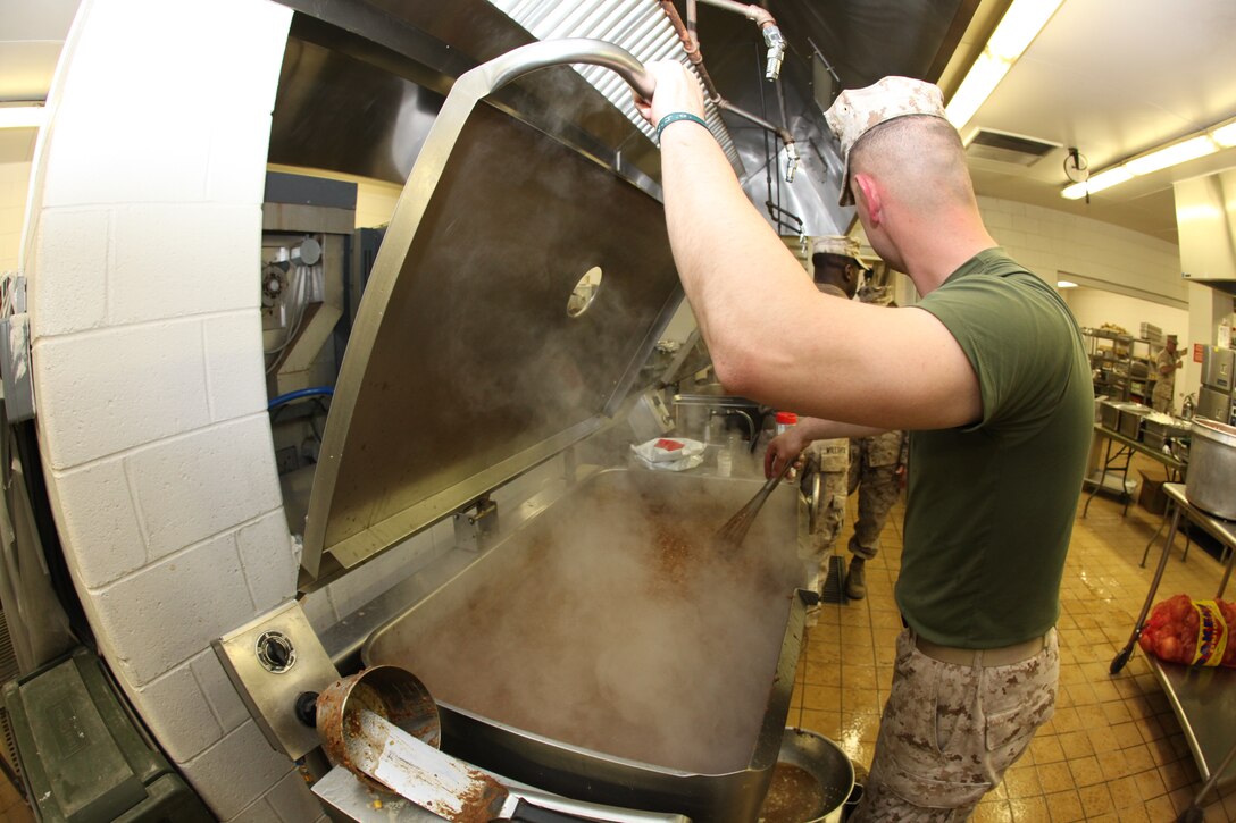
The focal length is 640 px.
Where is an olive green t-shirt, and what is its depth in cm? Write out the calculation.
Location: (1000, 463)
Endpoints: (974, 645), (1026, 270)
Size in pixels = √((1026 - 974)² + (645 - 270)²) = 379 px
Physical size ≈ 55.8 cm
Depth = focal length × physical size / size in pixels = 640 × 55.8 / 379 = 94.2 cm
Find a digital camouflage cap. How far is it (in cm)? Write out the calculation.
Location: (878, 111)
Endpoints: (837, 141), (929, 83)
Size in pixels = √((929 - 837)² + (141 - 83)²) = 109 px
Physical size ≈ 16.3 cm
Depth = focal length × physical size / size in pixels = 640 × 16.3 / 109 = 95.7 cm
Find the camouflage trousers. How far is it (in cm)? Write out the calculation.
Location: (953, 733)
Endpoints: (850, 822), (1054, 639)
Size in pixels = √((1054 - 850)² + (822 - 639)²) = 274 px
Physical size ≈ 47.8 cm
Depth = focal length × physical size / size in pixels = 640 × 47.8 / 274 = 111.6 cm
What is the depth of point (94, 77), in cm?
83.2
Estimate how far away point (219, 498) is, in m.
0.988
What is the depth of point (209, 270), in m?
0.965
